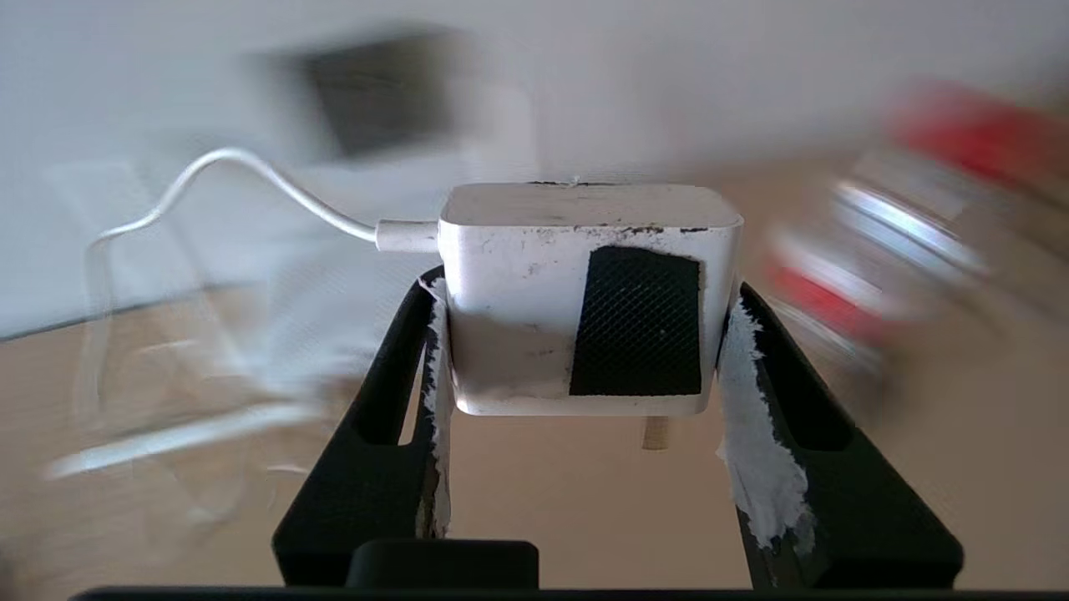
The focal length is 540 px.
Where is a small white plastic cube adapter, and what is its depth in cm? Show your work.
Location: (521, 230)
Edge pixels: (448, 299), (732, 299)
Apparent size = 732 - 448 = 284 px
True size ≈ 5.9 cm
Distance = focal length * true size / apparent size = 540 * 5.9 / 284 = 11.2 cm
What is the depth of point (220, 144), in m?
0.361
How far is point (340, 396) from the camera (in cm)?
41.2
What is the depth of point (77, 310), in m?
0.435
